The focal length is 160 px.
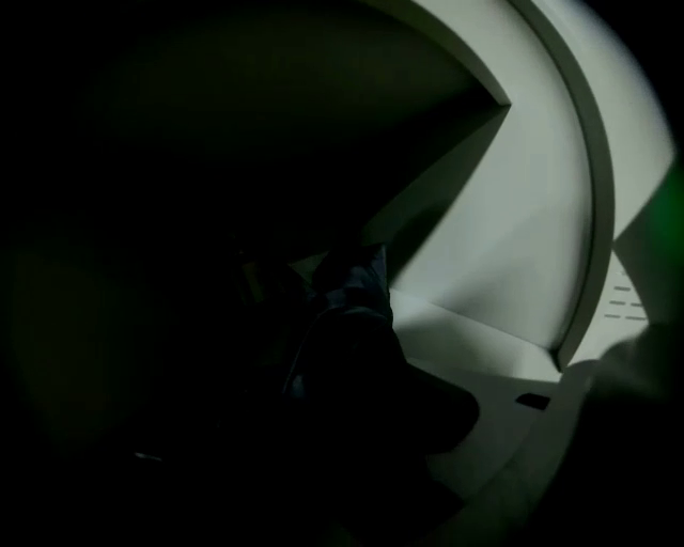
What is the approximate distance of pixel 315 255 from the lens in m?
0.371

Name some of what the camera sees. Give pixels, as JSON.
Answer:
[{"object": "folded black umbrella", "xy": [345, 319]}, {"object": "pale locker floor", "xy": [470, 343]}]
